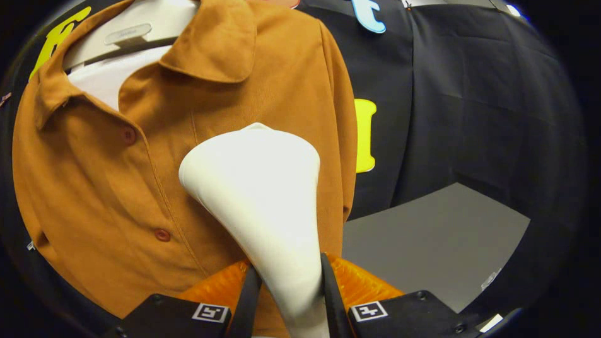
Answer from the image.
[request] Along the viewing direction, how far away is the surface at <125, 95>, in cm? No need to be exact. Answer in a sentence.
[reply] From the viewpoint of this photo, the surface at <125, 95> is 10 centimetres away.
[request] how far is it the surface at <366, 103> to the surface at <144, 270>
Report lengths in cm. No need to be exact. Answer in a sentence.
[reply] distance from the surface at <366, 103> to the surface at <144, 270> is roughly 83 centimetres
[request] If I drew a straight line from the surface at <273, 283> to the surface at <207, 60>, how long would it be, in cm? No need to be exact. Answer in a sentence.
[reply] The distance separating the surface at <273, 283> and the surface at <207, 60> is roughly 17 centimetres.
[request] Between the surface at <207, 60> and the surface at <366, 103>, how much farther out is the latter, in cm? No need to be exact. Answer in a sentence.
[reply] From the camera, the surface at <366, 103> is more distant than the surface at <207, 60> by 62 centimetres.
